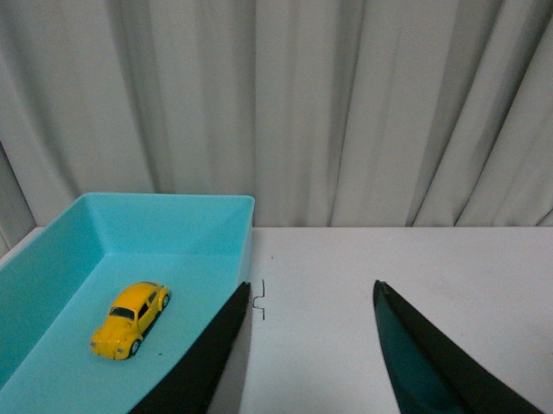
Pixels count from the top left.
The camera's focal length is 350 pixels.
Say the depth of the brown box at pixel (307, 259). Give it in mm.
This image doesn't seem to have a brown box in it.
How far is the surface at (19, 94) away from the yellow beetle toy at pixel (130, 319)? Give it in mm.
324 mm
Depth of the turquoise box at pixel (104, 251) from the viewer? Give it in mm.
514 mm
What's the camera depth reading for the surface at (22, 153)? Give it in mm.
496 mm
